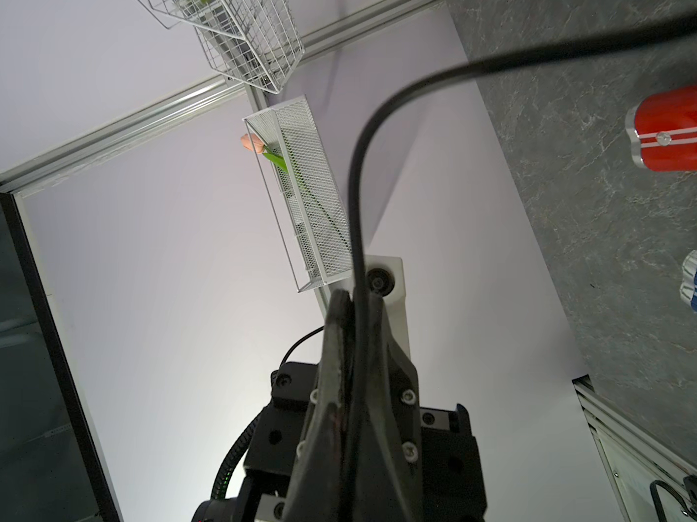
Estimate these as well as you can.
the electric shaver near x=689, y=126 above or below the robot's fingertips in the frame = above
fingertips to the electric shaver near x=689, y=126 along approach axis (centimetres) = 17.1
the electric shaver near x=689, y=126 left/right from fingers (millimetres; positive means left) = -234
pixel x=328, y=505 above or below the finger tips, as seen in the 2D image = below
